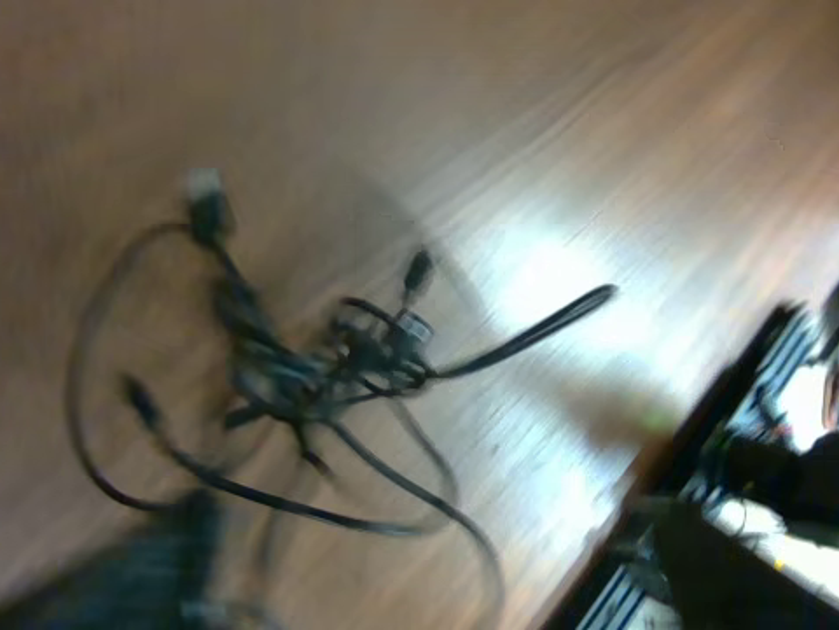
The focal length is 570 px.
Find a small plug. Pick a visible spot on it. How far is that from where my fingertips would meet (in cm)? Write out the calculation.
Where the fingertips would meet: at (444, 517), depth ≈ 9.5 cm
Small plug: at (210, 209), depth ≈ 28.8 cm
Forward = object depth - fingertip depth = 28.8 - 9.5 = 19.3 cm
Right of the fingertips ≈ -12.1 cm
Down from the fingertips ≈ -8.8 cm
Distance = √(forward² + right² + down²) = √(19.3² + (-12.1)² + (-8.8)²) = 24.4 cm
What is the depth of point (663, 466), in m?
0.528
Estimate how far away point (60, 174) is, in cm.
25.2
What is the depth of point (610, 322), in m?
0.466
